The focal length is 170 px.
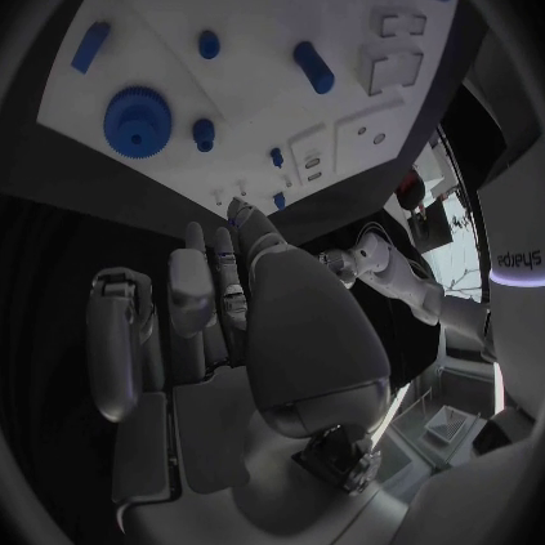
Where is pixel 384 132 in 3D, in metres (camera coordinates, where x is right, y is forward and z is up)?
(0.179, 0.204, 0.172)

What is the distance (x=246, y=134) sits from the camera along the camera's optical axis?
16.9 cm

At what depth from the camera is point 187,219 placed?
11.42 inches

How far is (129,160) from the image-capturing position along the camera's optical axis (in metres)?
0.128

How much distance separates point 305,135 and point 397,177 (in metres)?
0.387

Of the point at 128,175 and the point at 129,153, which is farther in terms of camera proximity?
the point at 128,175

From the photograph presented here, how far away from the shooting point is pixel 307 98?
0.145 metres

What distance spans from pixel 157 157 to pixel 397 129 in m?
0.348

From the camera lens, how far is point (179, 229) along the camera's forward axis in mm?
314

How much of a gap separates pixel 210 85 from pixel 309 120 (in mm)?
125

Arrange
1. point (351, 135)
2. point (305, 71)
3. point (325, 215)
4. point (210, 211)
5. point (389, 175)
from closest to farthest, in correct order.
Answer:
point (305, 71) < point (351, 135) < point (210, 211) < point (389, 175) < point (325, 215)

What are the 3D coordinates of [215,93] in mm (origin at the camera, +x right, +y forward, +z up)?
(-44, 104, 115)

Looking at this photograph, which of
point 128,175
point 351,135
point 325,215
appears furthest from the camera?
point 325,215

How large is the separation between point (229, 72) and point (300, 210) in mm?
357

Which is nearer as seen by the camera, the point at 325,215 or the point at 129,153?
the point at 129,153

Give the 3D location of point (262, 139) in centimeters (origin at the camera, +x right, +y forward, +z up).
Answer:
(-1.1, 18.4, 12.7)

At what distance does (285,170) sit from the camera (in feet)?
0.836

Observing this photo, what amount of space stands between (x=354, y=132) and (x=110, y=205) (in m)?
0.357

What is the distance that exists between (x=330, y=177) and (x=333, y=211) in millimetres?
222

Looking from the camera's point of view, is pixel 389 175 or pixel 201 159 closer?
pixel 201 159

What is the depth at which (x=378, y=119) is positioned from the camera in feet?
0.585

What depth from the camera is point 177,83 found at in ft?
0.295

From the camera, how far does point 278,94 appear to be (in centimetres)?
12.2
